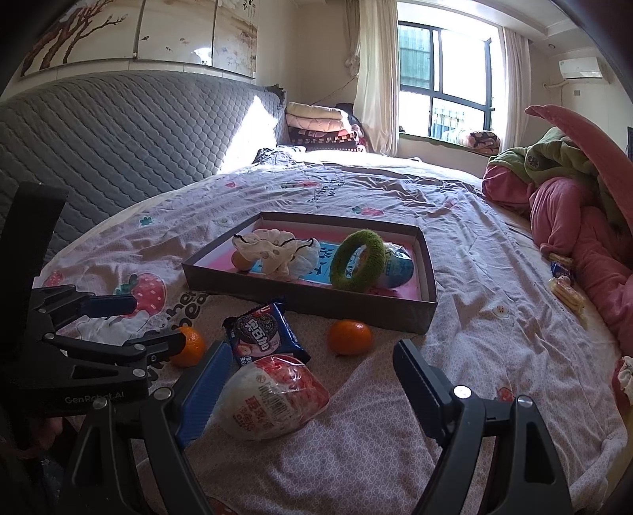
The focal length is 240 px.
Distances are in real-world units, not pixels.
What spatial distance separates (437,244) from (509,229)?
1.142 ft

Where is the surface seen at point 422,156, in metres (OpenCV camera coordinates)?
(1.254, -1.404, 2.369)

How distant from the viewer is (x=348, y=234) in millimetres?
422

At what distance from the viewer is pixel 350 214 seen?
520 millimetres

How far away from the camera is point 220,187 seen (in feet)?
2.30

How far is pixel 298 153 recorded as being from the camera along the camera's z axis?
1.38m

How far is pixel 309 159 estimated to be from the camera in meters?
1.15

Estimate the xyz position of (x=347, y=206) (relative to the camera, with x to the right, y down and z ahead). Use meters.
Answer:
(0.078, -0.168, 0.558)

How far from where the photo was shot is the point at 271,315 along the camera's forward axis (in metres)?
0.21

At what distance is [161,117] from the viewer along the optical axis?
651mm

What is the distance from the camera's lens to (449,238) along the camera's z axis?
0.42 meters

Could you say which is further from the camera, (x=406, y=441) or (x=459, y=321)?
(x=459, y=321)

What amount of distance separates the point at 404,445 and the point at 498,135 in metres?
3.34

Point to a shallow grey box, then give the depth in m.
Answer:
(309, 295), 0.238 m

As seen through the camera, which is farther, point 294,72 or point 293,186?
point 294,72

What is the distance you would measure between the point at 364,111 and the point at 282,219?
2.45 metres

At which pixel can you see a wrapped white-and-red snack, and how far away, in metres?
[273, 396], 0.128 metres

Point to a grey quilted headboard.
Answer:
(118, 131)

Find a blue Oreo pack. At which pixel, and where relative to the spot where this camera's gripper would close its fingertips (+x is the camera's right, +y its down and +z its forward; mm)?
[262, 330], offset (-46, 10, 75)

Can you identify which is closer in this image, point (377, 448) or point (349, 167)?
point (377, 448)

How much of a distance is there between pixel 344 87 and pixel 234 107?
1779 millimetres
